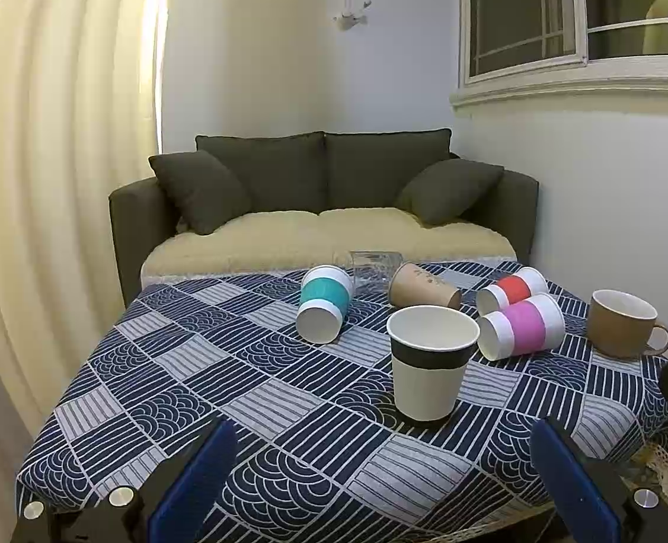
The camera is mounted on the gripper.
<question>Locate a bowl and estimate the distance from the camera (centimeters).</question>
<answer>Not visible.</answer>
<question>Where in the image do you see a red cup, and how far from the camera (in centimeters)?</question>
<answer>(513, 288), 45.5cm</answer>
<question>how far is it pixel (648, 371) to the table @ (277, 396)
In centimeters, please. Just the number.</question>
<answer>45.1</answer>
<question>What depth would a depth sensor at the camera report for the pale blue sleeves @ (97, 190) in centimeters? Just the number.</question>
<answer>Not in view.</answer>
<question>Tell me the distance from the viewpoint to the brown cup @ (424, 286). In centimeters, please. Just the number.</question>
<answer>47.8</answer>
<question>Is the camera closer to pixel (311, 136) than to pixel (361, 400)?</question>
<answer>No.</answer>
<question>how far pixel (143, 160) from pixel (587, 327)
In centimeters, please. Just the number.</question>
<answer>170.9</answer>
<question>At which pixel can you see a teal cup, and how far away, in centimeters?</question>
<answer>(325, 302), 43.1cm</answer>
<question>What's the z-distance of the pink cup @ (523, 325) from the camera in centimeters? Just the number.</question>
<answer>36.3</answer>
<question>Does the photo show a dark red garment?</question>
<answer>No.</answer>
